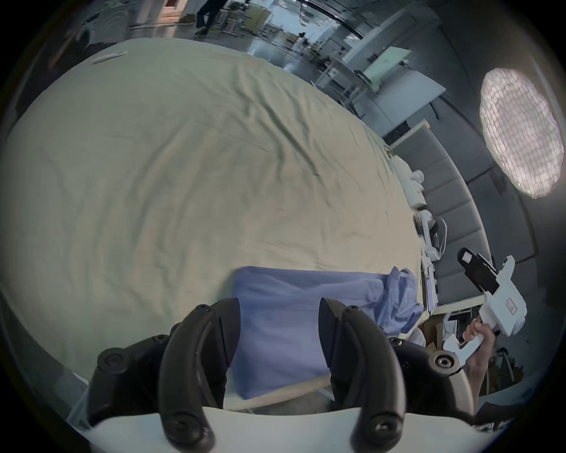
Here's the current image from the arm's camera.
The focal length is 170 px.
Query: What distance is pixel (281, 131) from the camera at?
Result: 33.2 centimeters.
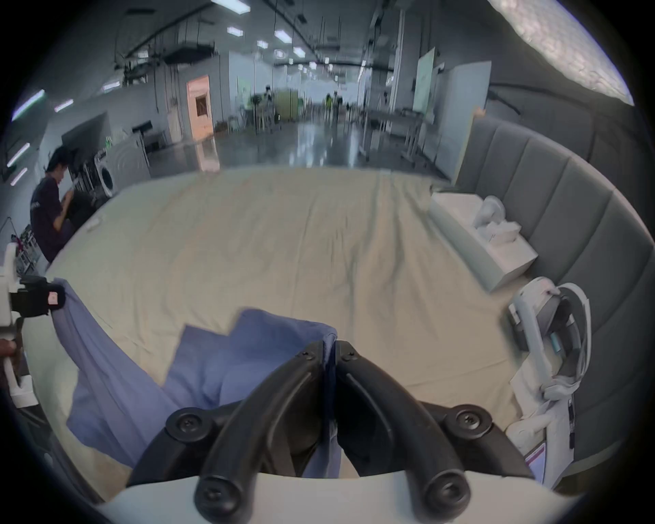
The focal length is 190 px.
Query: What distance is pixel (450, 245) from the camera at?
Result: 39.9 centimeters.
